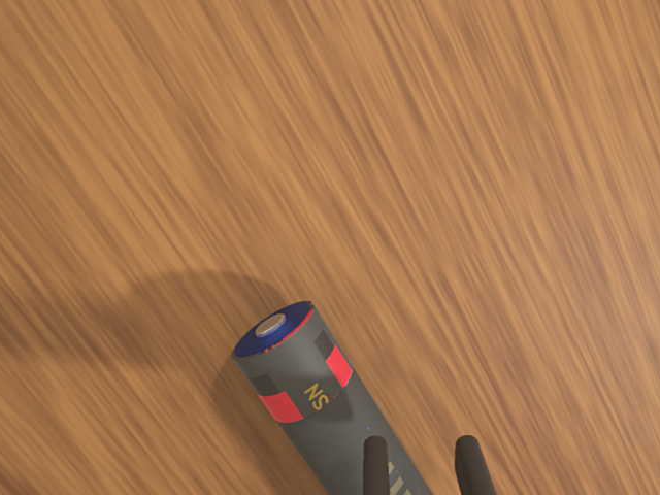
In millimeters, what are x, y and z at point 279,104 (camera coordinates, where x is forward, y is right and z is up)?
(109, -11, 32)

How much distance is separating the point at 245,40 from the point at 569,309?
10.8cm

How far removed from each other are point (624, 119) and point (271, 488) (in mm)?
134

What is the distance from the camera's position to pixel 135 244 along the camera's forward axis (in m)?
0.110

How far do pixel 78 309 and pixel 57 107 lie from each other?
0.043 metres

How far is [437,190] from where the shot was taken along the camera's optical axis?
118 millimetres

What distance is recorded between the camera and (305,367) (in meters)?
0.099

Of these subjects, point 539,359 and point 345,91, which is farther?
point 539,359

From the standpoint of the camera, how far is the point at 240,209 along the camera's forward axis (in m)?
0.112

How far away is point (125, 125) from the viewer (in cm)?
10.6

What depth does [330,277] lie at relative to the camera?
118 millimetres

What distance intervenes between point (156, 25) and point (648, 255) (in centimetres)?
13.8

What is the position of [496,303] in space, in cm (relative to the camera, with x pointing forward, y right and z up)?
(12.6, 4.5, -1.5)

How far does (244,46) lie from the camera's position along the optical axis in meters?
0.106

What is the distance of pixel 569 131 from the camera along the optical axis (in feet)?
0.395
